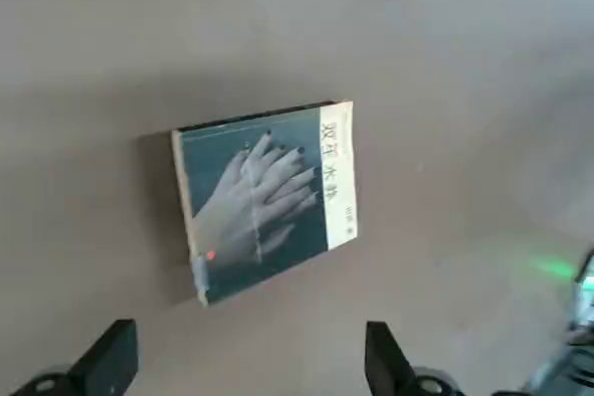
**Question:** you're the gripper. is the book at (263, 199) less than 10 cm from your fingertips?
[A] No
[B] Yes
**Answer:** A

